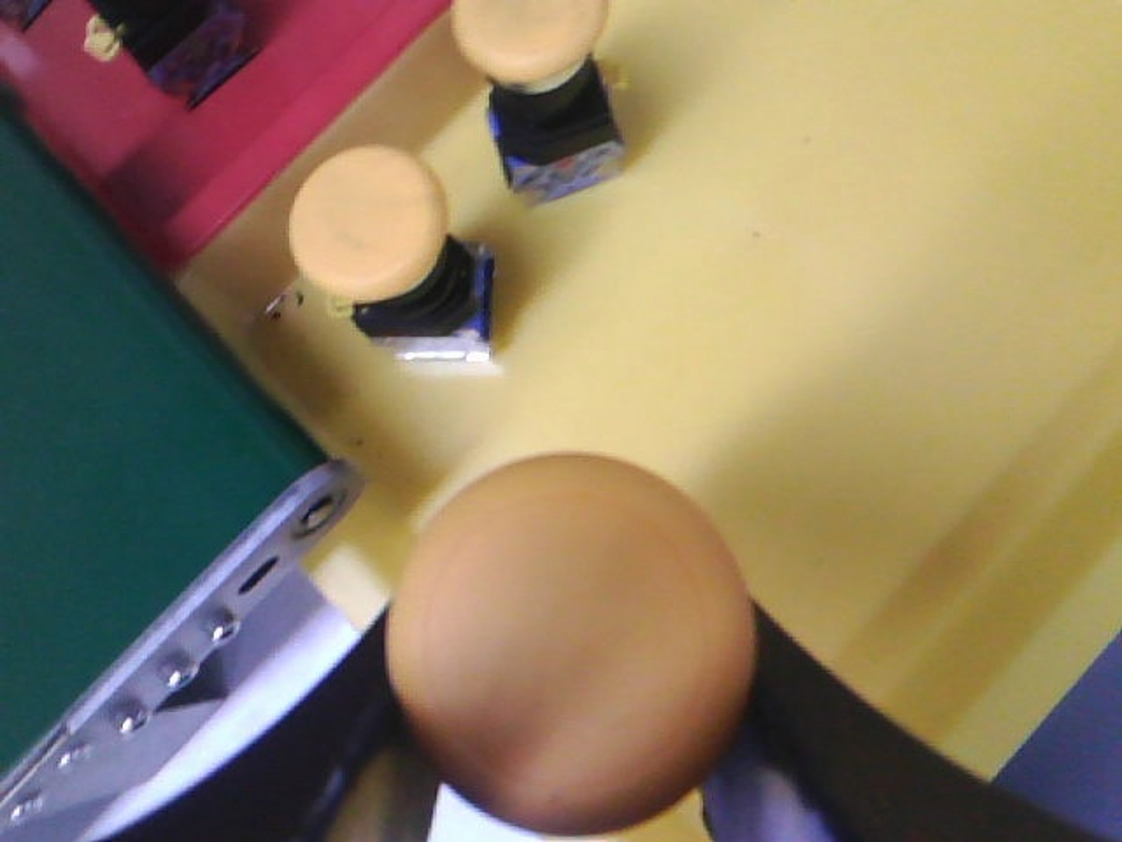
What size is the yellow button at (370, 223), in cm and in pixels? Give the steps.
Real span ≈ 3.8 cm
Opposite edges: (290, 223), (447, 223)
Apparent span = 447 − 290 = 157 px
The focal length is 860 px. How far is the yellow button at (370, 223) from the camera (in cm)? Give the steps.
Depth = focal length × real span ÷ apparent span = 860 × 3.8 ÷ 157 = 20.8 cm
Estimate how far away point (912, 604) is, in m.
0.238
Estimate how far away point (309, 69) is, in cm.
30.1
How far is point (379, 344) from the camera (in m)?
0.259
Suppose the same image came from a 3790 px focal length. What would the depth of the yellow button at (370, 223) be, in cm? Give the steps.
Depth = focal length × real span ÷ apparent span = 3790 × 3.8 ÷ 157 = 91.7 cm
